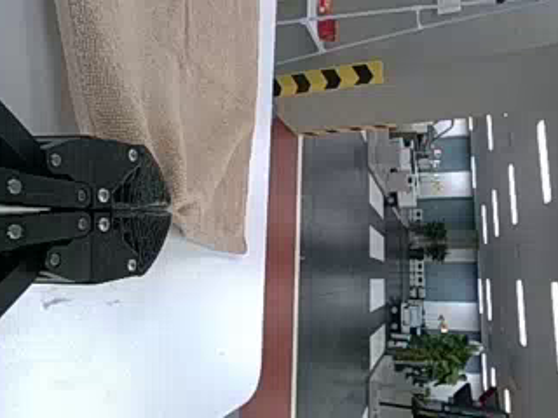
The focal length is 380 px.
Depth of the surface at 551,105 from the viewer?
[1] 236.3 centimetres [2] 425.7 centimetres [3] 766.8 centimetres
1
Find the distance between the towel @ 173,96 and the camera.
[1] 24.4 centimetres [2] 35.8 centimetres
2
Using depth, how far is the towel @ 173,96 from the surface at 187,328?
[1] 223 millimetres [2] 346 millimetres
1
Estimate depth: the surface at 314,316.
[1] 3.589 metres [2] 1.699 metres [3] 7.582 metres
1
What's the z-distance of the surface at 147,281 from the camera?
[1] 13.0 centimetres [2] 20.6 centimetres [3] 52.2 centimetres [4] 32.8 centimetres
4
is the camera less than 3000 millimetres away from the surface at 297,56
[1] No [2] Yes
2
